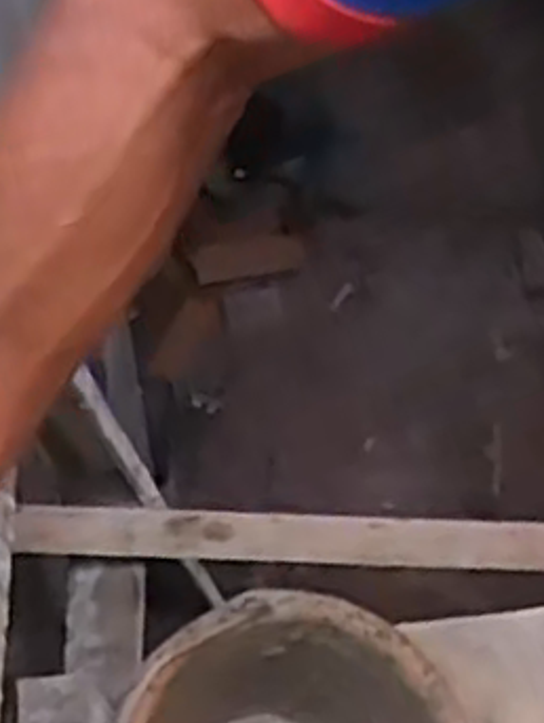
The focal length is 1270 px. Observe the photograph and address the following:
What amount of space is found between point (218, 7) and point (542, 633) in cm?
91.2

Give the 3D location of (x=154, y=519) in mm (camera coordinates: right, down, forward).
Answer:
(-111, 148, 1193)

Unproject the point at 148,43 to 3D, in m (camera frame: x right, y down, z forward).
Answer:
(-0.037, -0.096, 0.378)

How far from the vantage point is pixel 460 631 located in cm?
115.4

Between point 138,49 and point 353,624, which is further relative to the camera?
point 353,624

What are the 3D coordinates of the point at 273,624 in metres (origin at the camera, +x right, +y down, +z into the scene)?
(0.000, 0.197, 0.963)

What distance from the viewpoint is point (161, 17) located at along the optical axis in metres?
0.375

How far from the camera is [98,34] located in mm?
382

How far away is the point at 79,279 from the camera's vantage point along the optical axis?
41.6cm

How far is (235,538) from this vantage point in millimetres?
1202

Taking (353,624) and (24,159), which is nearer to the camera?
(24,159)

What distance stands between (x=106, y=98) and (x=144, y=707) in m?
0.627

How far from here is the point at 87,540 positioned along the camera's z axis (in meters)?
1.179

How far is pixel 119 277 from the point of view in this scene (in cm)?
42.4

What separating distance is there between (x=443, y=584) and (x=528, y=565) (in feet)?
0.324

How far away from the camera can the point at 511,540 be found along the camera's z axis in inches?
49.72

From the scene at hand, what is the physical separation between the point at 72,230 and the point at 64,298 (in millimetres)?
28

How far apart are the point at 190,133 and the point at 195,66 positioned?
0.029 m

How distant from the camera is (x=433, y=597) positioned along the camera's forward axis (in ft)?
3.894

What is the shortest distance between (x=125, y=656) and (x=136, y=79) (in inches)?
34.75
